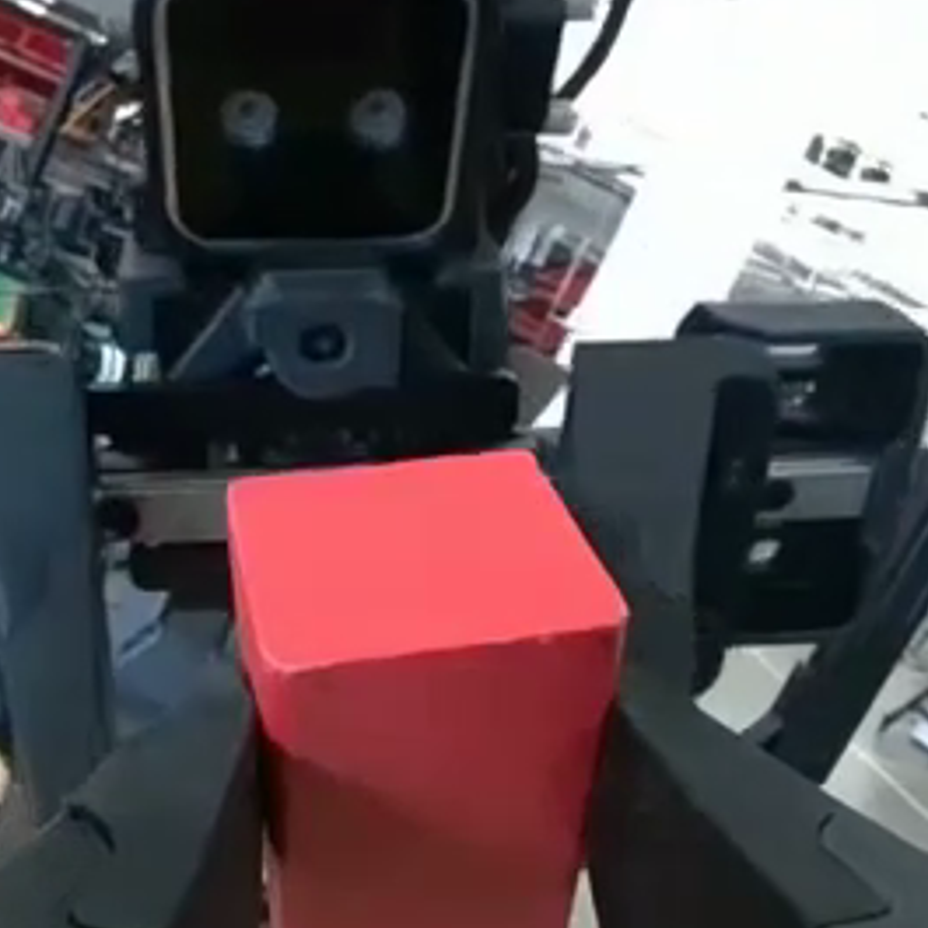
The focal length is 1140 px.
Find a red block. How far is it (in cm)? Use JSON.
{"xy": [414, 747], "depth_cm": 9.5}
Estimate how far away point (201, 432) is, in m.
0.18
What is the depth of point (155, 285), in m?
0.18
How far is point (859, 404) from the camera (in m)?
0.17
